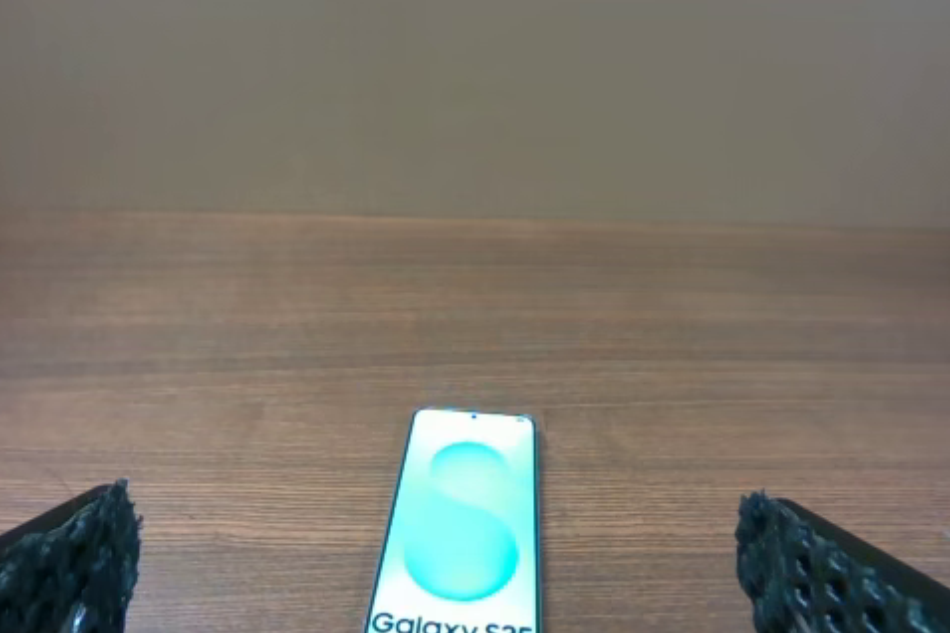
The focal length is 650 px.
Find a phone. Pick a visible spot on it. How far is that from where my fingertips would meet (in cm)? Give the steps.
Where the fingertips would meet: pixel (447, 525), depth ≈ 9.5 cm
Phone: pixel (459, 566), depth ≈ 27.2 cm
Ahead = object depth - fingertip depth = 27.2 - 9.5 = 17.7 cm
Right of the fingertips ≈ 0.3 cm
Down from the fingertips ≈ 8.0 cm
Straight-line distance = √(ahead² + right² + down²) = √(17.7² + 0.3² + 8.0²) = 19.4 cm
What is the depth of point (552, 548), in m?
0.294
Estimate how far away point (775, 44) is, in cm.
55.4
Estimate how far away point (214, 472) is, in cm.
32.6
